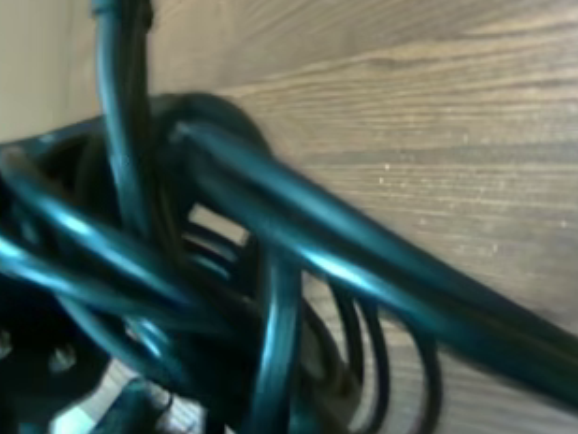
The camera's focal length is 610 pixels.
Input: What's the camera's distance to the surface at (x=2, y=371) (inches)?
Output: 5 in
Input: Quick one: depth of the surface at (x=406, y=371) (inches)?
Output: 16 in
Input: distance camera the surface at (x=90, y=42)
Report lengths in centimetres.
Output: 89 cm
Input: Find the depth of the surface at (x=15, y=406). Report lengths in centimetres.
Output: 14 cm
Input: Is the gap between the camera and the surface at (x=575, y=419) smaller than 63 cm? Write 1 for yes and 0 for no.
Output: 1
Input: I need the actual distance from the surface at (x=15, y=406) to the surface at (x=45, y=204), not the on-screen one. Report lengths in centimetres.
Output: 7 cm
